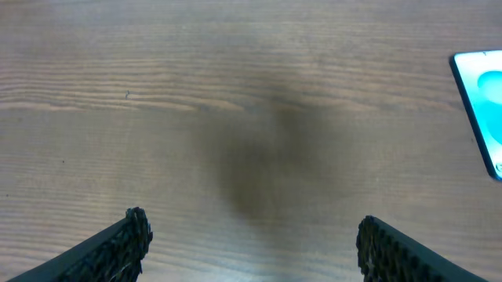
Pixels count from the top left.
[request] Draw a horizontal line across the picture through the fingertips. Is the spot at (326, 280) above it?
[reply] nope
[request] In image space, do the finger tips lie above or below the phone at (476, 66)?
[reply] below
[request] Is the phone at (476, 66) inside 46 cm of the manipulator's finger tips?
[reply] yep
